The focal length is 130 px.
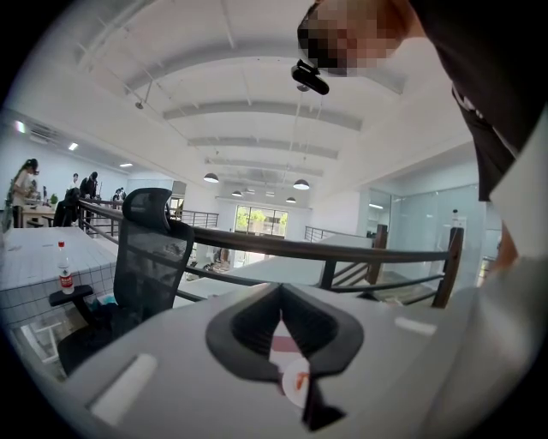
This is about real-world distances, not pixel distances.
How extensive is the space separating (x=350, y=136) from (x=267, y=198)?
13.074 ft

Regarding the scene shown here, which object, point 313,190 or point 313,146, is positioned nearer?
point 313,146

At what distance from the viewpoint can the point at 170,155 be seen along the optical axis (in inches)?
125.99

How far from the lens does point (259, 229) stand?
5.486 metres

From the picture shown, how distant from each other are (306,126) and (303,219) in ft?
11.893

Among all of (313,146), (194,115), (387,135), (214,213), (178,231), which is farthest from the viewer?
(214,213)

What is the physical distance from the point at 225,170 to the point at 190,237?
5.813 metres

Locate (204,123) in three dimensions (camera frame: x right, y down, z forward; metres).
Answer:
(-2.103, -2.763, 2.888)

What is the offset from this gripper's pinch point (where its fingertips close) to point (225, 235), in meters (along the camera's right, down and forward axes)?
(-0.249, 0.019, 0.459)

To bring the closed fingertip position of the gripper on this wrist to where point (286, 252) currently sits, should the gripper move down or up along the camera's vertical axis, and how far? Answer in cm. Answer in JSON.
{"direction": "down", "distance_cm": 9.4}

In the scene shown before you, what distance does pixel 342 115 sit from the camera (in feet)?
7.891

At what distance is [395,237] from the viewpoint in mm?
3049

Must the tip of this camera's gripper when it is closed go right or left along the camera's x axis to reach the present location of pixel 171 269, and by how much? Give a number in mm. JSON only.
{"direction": "left", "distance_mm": 397}

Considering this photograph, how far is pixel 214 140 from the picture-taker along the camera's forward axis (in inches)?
146.03

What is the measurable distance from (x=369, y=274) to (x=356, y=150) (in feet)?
10.054

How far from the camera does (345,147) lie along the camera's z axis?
11.252 feet

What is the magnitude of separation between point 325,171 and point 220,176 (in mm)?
4602

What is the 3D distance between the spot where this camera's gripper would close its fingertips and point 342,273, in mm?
2536

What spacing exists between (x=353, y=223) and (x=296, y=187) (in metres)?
1.929

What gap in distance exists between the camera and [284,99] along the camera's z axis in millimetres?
2248

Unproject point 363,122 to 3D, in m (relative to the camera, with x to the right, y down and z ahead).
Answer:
(2.114, -2.415, 2.396)

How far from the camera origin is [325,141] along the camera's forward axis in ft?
11.071

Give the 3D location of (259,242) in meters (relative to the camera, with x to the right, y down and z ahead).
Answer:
(-0.085, 0.101, 0.571)

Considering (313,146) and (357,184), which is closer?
(357,184)

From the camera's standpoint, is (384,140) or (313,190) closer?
(384,140)

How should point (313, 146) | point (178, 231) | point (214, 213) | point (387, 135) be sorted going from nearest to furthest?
point (178, 231) → point (387, 135) → point (313, 146) → point (214, 213)

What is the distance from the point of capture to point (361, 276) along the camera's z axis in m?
2.135
